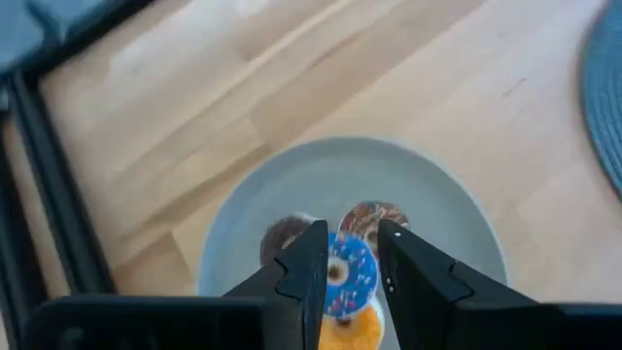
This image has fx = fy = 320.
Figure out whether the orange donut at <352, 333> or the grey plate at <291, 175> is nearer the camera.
Of the grey plate at <291, 175> and the orange donut at <352, 333>, nearest the camera position is the orange donut.

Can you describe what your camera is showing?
My gripper's dark fingers are over a round grey plate holding several small donut-like discs in brown, blue and orange, on a light wooden table.

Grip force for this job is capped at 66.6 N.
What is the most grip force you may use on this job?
I may use at most 66.6 N of grip force.

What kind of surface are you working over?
I'm working over a light wooden surface with visible planks.

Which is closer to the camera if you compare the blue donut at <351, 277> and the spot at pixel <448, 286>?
Looking at the blue donut at <351, 277> and the spot at pixel <448, 286>, what sits nearer the lens is the spot at pixel <448, 286>.

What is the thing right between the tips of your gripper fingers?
It's a small round blue donut-like piece with sprinkles and a pale centre.

